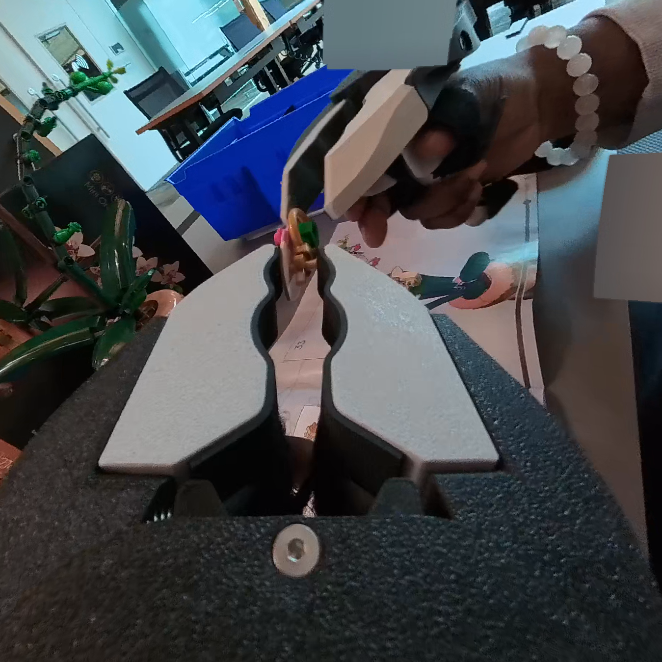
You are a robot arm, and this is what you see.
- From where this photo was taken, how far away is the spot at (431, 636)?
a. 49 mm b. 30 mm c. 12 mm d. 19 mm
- a. 49 mm
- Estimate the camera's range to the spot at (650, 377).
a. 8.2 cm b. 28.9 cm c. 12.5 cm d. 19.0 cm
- d. 19.0 cm
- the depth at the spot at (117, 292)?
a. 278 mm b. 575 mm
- a. 278 mm
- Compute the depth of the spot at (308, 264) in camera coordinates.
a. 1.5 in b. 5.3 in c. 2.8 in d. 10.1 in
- b. 5.3 in
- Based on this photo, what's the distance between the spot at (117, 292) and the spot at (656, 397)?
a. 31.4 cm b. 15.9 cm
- a. 31.4 cm
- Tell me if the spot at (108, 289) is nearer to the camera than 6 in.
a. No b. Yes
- a. No
